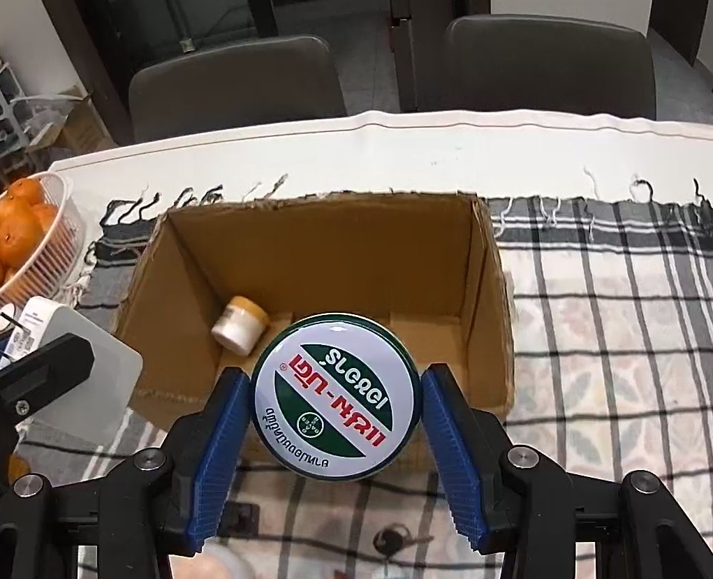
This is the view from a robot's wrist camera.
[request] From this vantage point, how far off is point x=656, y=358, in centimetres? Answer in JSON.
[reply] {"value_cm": 33.2}
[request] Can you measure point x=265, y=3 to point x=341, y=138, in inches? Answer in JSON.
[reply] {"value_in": 41.5}
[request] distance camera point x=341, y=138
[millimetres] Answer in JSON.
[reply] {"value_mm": 570}
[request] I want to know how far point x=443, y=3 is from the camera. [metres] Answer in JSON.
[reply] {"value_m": 1.295}
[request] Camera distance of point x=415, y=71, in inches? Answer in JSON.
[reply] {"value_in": 62.1}
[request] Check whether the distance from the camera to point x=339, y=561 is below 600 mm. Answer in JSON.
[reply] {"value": true}
